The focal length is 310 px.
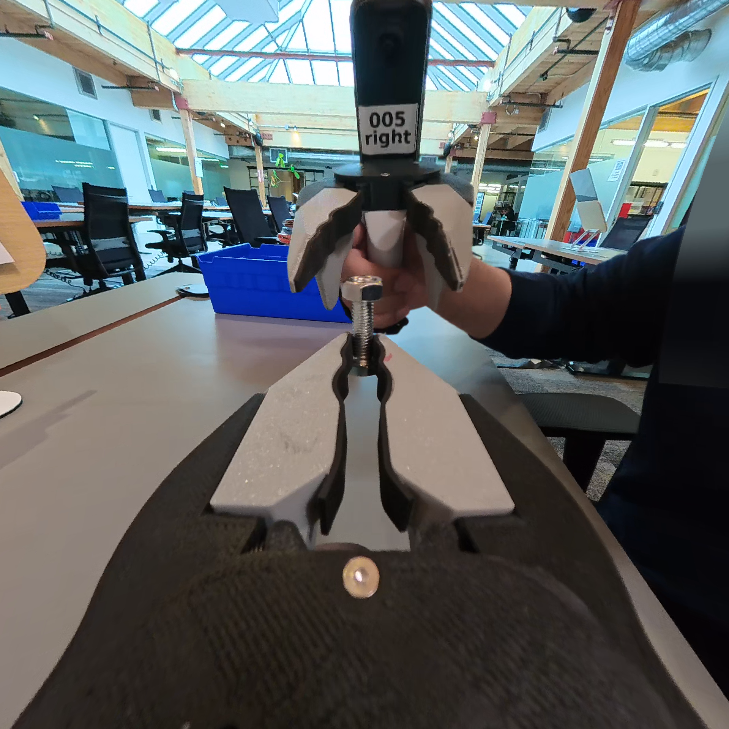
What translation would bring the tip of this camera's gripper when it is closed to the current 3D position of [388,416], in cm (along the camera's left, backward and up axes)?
(-0.7, 6.6, -3.0)

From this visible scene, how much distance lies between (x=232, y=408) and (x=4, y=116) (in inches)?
315.41

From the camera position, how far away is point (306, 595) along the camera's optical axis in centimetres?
4.8

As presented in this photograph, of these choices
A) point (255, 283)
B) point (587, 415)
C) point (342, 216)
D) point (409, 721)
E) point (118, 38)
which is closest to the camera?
point (409, 721)

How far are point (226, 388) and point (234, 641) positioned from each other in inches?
12.90

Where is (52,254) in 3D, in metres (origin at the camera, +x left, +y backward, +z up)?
(3.460, -3.397, 1.225)

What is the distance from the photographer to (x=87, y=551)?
0.587 ft

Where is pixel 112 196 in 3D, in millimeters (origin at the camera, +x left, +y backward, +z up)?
(1957, -2380, 1304)

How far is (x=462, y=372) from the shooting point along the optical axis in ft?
1.330

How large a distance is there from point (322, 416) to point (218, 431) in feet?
0.091

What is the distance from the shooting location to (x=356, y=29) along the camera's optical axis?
0.552 ft

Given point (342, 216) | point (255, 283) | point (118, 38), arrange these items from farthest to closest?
point (118, 38) → point (255, 283) → point (342, 216)

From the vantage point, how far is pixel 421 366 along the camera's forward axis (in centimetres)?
10.9

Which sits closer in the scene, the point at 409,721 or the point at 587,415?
the point at 409,721

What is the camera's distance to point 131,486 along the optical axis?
0.723 ft

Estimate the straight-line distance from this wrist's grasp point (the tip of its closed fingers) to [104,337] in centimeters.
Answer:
47.8

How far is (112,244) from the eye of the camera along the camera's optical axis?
2.529 metres

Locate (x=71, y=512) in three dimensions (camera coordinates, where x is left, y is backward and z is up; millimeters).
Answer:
(192, -200, -97)

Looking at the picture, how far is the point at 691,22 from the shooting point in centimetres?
285.8

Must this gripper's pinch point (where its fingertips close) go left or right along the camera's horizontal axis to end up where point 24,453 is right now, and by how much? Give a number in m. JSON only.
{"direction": "left", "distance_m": 0.269}

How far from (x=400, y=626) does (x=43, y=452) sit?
33.1cm

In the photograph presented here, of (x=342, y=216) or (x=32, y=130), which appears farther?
(x=32, y=130)

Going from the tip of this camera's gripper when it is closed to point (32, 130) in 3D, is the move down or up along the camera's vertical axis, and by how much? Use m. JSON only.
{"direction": "up", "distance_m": 3.784}

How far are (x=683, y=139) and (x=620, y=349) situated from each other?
6116 millimetres

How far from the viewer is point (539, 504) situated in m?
0.065

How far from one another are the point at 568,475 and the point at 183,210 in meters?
4.052
